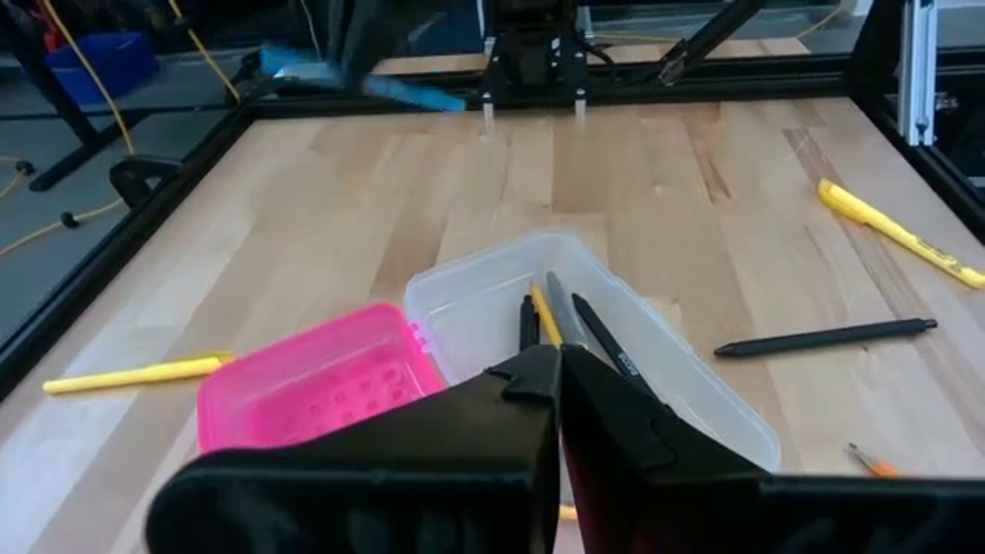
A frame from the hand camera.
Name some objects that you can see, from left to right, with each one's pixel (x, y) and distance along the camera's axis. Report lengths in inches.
1. blue plastic bin: [122, 62]; 116.2 in
2. yellow highlighter: [199, 367]; 13.5 in
3. pink plastic lid: [351, 368]; 13.1 in
4. clear plastic container: [465, 311]; 14.2 in
5. gray marker: [571, 331]; 13.2 in
6. black pen: [622, 362]; 12.2 in
7. yellow highlighter: [834, 196]; 16.2 in
8. black pen: [859, 333]; 12.5 in

